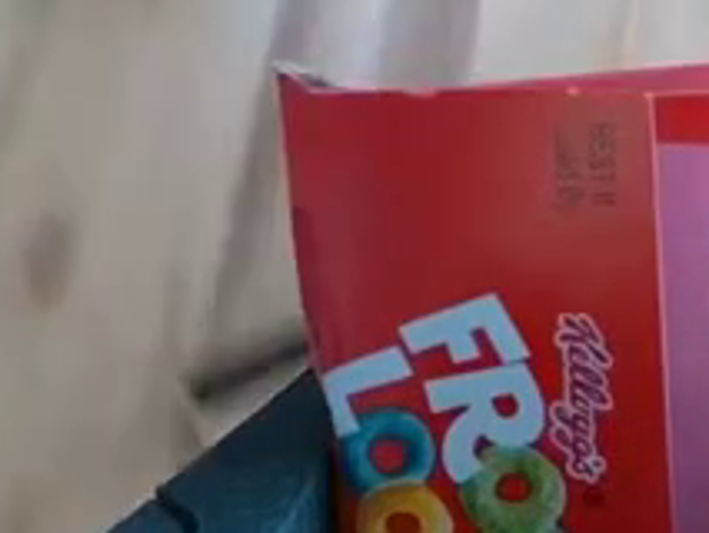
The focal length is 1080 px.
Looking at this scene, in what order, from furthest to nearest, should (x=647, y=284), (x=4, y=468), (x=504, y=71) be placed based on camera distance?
(x=504, y=71) > (x=4, y=468) > (x=647, y=284)

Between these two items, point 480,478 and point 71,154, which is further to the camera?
point 71,154

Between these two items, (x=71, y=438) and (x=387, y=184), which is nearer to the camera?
(x=387, y=184)

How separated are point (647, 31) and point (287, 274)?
0.209 metres

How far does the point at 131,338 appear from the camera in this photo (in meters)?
0.443

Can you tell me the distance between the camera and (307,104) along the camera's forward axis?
3.39 inches

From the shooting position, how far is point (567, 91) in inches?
3.25

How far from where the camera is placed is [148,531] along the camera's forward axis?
0.237ft

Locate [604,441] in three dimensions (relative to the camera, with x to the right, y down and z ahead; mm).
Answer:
(19, 13, 80)

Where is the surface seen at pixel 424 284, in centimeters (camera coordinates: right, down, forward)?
(0.6, 0.1, 8.3)

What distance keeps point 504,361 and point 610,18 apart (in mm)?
454

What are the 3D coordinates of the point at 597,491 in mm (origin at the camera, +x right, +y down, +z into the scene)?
(18, 17, 80)

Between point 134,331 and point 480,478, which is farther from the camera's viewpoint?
point 134,331

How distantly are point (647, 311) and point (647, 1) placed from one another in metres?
0.464

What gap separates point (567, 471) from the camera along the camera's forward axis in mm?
80

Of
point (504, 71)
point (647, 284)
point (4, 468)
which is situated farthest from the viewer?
point (504, 71)

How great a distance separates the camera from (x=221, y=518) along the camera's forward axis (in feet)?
0.241

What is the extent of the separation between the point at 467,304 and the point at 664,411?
1.7cm

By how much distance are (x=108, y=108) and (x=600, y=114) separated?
39.4cm

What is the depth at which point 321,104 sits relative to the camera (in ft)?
0.281

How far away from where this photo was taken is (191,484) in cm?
7.9

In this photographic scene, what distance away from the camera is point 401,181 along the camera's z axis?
3.30 inches
